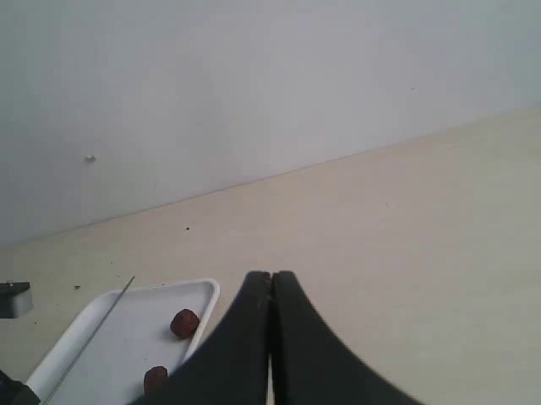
> how much to move the arm left or right and up or down so it lines up with the tray @ (133,342)
Report lengths in cm.
Left: 14.0 cm, then down: 23.9 cm
> Looking down the gripper's axis, how far ahead of the tips is the tray @ (133,342)? Report lengths in cm.
26.1 cm
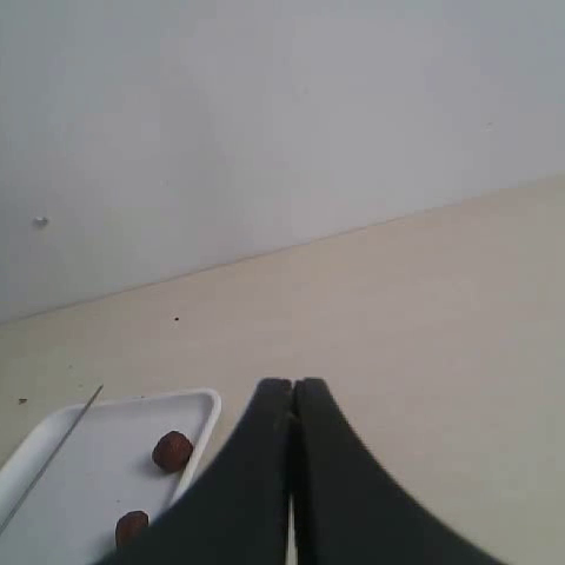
> how much to move the arm left or right and up or down so it lines up with the tray @ (101,477)
Report lengths in cm.
Left: 14.0 cm, then down: 23.9 cm
> Looking down the gripper's axis, how far ahead of the tips is the tray @ (101,477)? Report lengths in cm.
26.1 cm
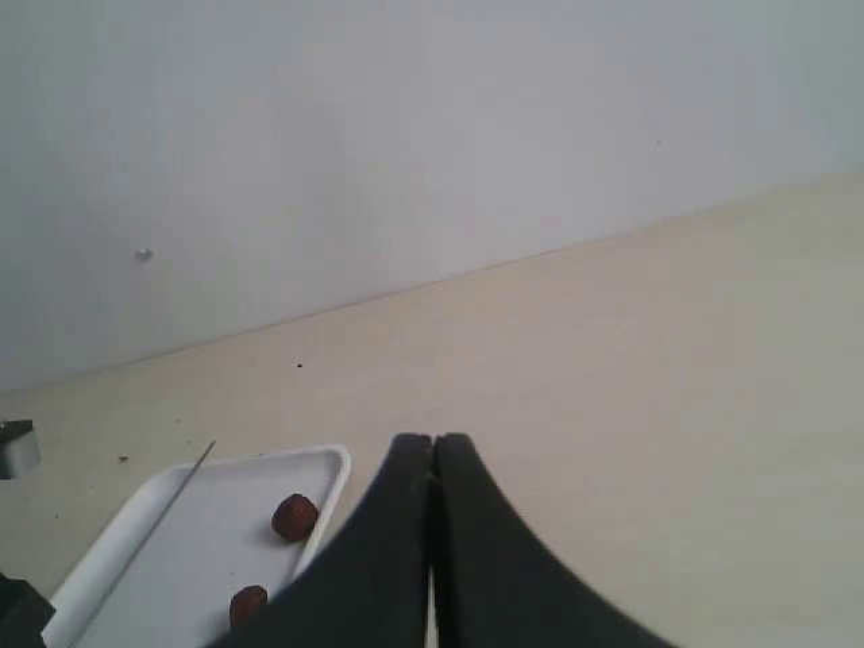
> how much to move the arm left or right and up or down so it lines up with the tray @ (213,547)
Report lengths in cm.
Left: 14.0 cm, then down: 23.9 cm
> Looking down the gripper's axis, how far ahead of the tips is the tray @ (213,547)? Report lengths in cm.
26.1 cm
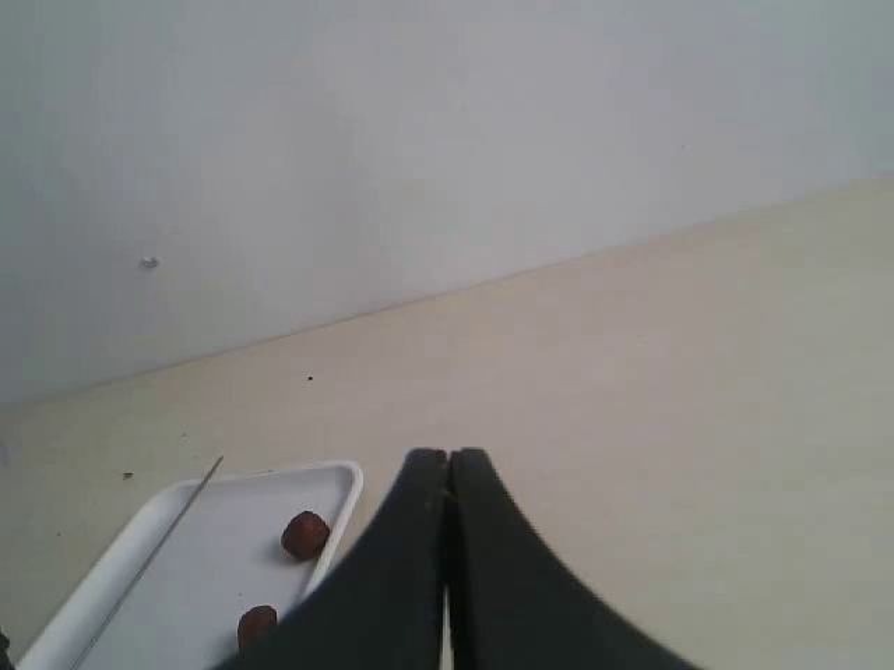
> how much to move the arm left or right and up or down so it lines up with the tray @ (221,566)
Report lengths in cm.
Left: 14.0 cm, then down: 23.9 cm
> Looking down the gripper's axis, how far ahead of the tips is the tray @ (221,566)? Report lengths in cm.
26.1 cm
